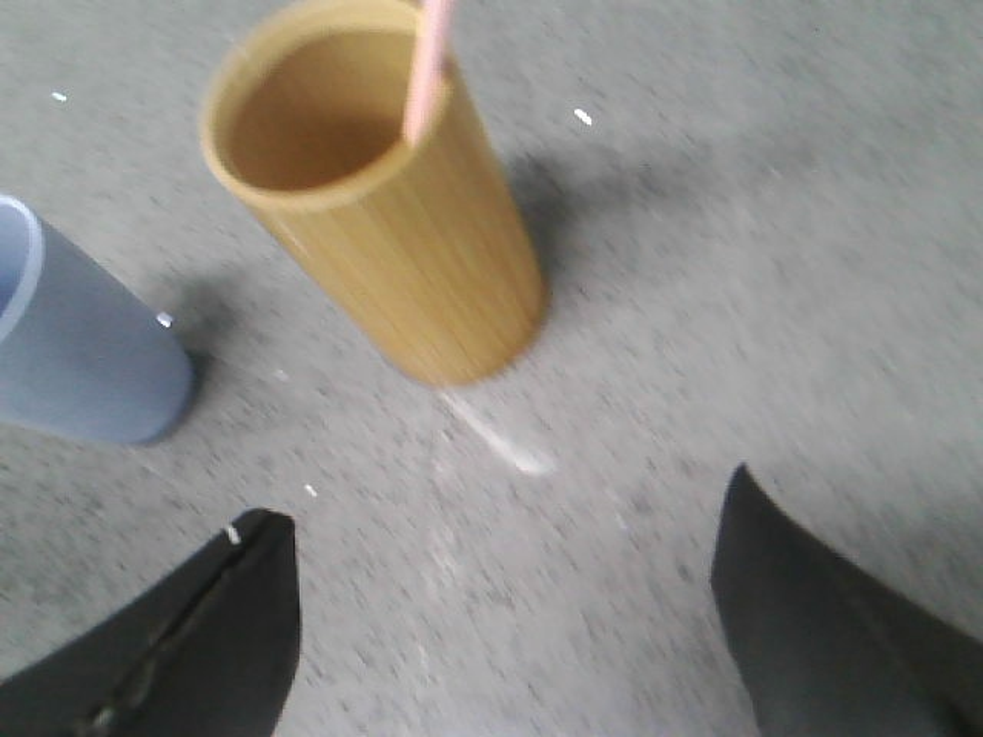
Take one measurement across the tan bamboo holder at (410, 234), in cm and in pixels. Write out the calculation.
Real size ~ 15.1 cm
Opposite edges: (258, 31), (537, 325)
Size in the image = sqrt((537 - 258)**2 + (325 - 31)**2) = 405 px
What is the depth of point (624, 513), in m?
0.28
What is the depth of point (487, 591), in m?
0.28
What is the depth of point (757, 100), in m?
0.34
